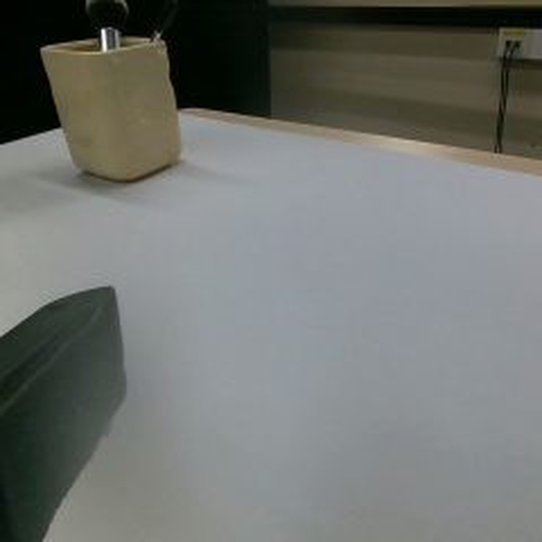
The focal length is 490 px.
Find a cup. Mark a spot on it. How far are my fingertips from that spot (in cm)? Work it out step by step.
Where the fingertips would meet: pixel (354, 299), depth ≈ 11.2 cm
Cup: pixel (114, 107), depth ≈ 39.4 cm
Ahead = object depth - fingertip depth = 39.4 - 11.2 = 28.2 cm
Right of the fingertips ≈ -17.1 cm
Down from the fingertips ≈ -13.8 cm
Straight-line distance = √(ahead² + right² + down²) = √(28.2² + (-17.1)² + (-13.8)²) = 35.8 cm
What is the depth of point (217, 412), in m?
0.206
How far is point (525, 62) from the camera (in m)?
1.340
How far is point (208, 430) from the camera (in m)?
0.198
